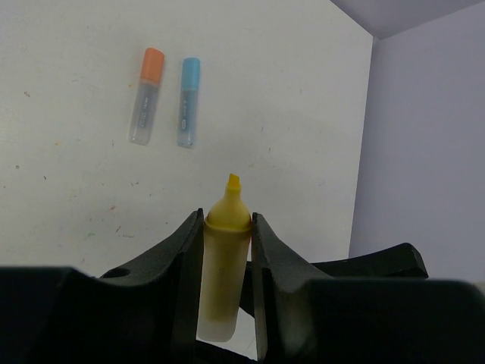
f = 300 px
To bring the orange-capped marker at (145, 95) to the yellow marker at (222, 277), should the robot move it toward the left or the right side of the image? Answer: right
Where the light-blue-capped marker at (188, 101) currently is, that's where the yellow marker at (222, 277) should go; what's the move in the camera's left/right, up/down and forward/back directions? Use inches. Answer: left: 2.4, up: 6.2, forward: 9.6
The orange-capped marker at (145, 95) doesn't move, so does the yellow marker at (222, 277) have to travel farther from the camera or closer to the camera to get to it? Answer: farther
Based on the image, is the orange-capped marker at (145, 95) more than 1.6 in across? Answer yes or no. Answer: no
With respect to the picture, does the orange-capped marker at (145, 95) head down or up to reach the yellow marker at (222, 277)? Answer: down
